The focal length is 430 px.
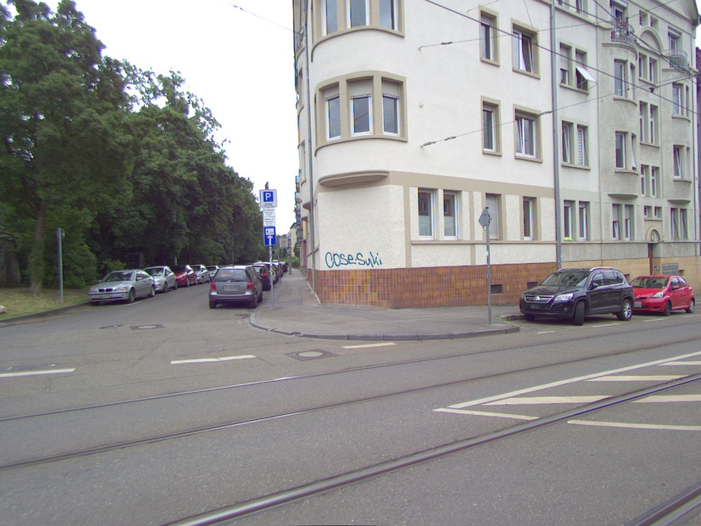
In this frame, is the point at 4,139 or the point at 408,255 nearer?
the point at 408,255

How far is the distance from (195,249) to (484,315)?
41.8 m

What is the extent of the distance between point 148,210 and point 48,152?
11.5 metres

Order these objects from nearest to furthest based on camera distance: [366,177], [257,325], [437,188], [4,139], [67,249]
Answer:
[257,325]
[366,177]
[437,188]
[4,139]
[67,249]

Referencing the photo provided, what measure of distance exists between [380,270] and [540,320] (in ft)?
16.4

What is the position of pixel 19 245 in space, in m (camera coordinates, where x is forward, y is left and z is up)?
(20.32, 15.88, 0.80)

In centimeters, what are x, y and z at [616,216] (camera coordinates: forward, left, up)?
(2167, -1313, 222)

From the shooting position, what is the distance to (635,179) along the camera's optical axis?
22693mm

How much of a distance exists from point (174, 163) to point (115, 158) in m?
10.00

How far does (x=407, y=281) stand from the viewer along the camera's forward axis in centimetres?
1435

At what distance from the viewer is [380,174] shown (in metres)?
13.9

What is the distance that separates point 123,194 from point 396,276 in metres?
12.4

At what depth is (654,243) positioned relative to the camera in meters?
23.7

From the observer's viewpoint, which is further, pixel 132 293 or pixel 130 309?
pixel 132 293

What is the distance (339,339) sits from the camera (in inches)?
370

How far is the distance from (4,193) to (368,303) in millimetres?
16212

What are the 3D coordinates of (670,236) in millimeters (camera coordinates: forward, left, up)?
(24659, -17950, 1437)

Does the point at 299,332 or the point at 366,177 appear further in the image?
the point at 366,177

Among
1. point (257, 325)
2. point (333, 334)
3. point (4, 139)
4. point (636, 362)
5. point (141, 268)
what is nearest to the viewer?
point (636, 362)

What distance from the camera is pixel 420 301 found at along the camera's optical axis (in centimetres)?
1465

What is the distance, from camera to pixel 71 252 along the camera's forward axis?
2136cm

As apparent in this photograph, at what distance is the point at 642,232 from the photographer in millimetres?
22861

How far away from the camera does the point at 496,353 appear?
26.3 feet
